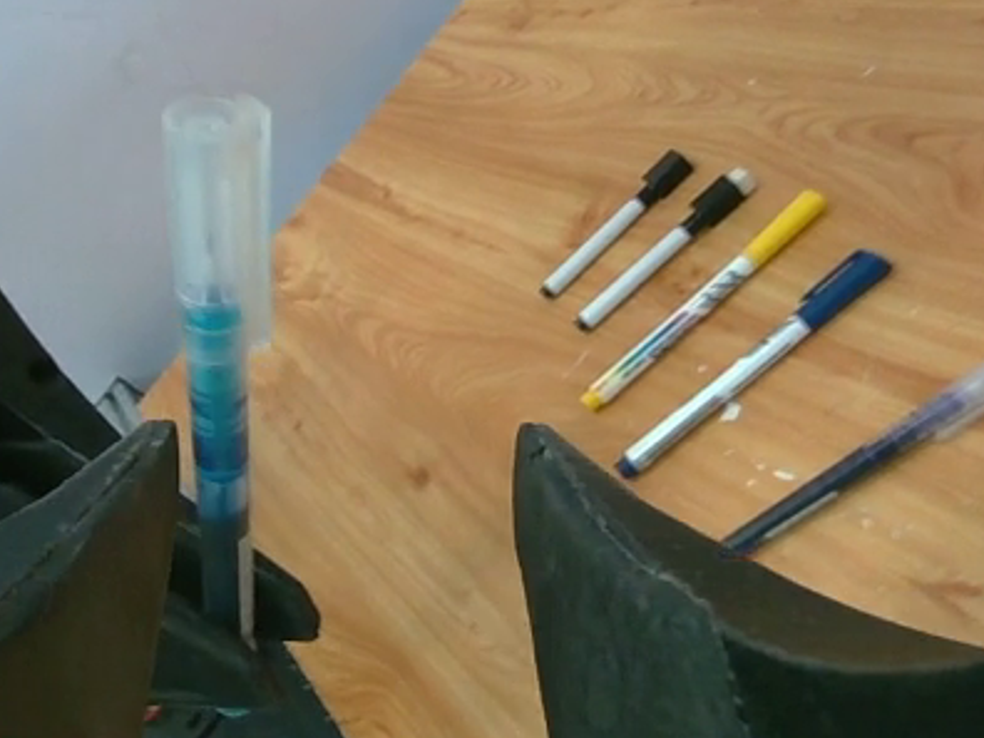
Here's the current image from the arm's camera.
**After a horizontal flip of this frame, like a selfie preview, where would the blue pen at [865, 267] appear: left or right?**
left

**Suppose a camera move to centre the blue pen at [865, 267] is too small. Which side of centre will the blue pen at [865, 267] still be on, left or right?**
right

